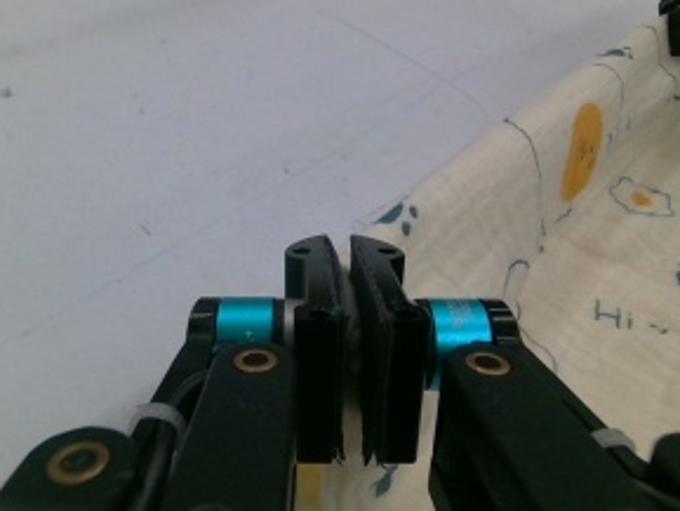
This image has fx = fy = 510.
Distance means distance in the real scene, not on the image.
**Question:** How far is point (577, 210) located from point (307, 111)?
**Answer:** approx. 13.0 cm

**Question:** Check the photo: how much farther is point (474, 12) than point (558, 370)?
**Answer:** approx. 18.7 cm

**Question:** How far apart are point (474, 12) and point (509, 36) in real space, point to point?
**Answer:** approx. 3.4 cm

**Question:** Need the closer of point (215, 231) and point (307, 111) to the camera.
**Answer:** point (215, 231)

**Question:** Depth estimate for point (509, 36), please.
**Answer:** approx. 35.2 cm

